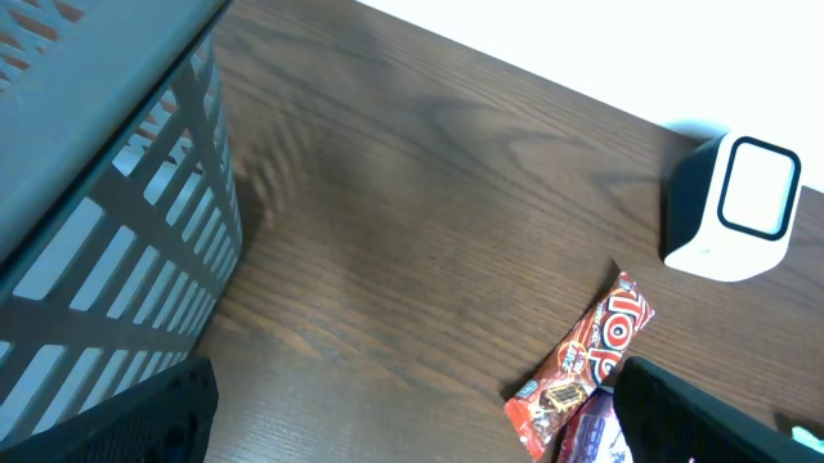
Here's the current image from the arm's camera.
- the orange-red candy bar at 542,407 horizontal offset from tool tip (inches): right 4.0
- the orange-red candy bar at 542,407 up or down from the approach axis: down
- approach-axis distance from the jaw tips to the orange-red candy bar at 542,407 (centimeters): 16.2
